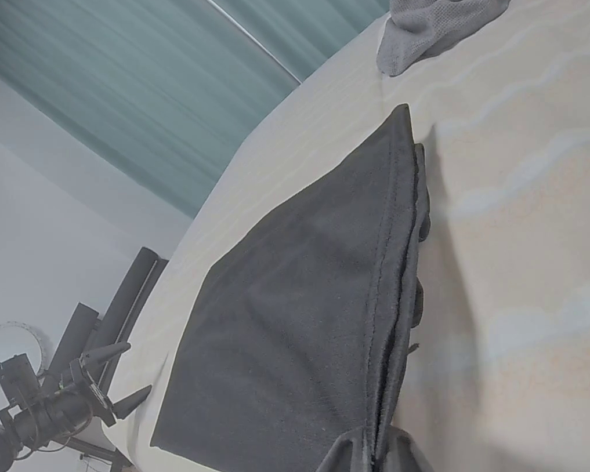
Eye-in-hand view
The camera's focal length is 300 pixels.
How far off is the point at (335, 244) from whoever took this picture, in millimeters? 170 mm
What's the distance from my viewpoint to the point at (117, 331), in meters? 2.068 m
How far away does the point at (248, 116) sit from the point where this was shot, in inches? 74.7 in
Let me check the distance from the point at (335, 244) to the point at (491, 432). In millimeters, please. 123 mm
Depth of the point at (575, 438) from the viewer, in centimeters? 4.6 cm
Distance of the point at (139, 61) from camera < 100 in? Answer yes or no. yes
